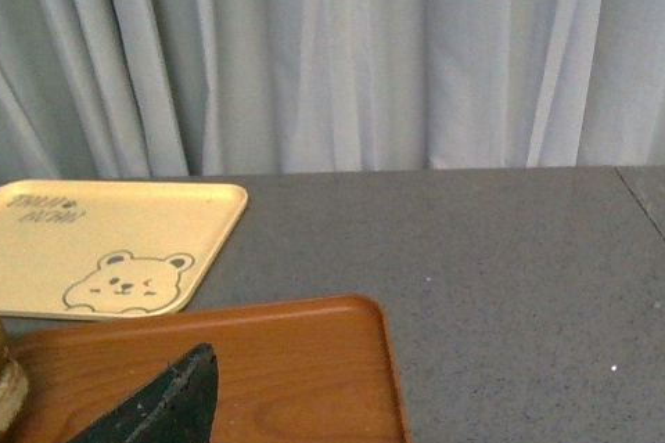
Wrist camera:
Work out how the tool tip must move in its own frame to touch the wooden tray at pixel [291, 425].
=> 8.2 cm to the left, 22.6 cm down and 18.1 cm forward
